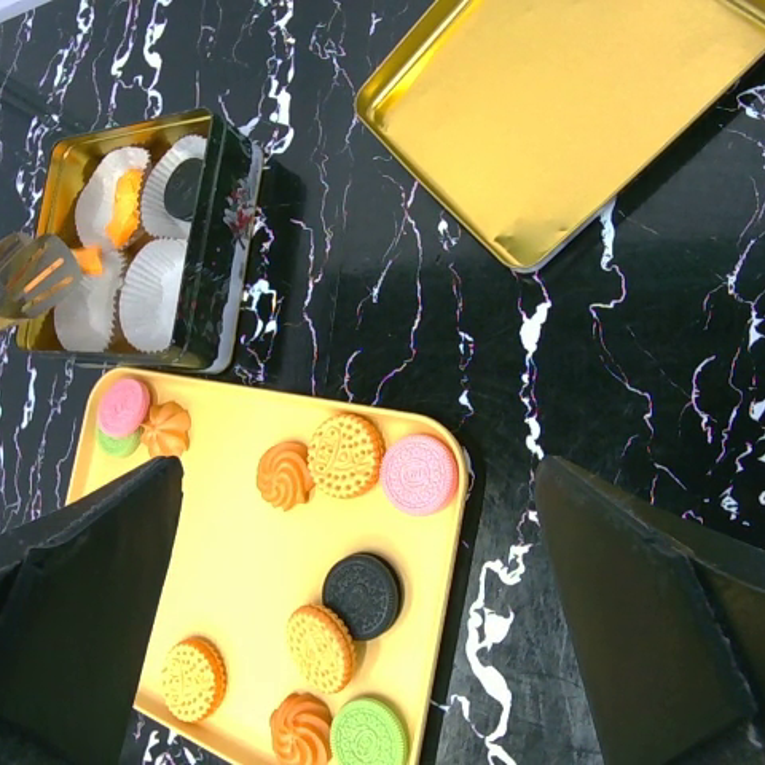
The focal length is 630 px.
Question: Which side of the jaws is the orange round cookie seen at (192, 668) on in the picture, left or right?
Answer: Left.

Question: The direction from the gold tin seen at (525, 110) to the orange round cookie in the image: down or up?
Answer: Down.

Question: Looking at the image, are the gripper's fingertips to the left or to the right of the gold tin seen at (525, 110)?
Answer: Left.

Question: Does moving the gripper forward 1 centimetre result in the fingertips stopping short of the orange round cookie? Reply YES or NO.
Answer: YES.

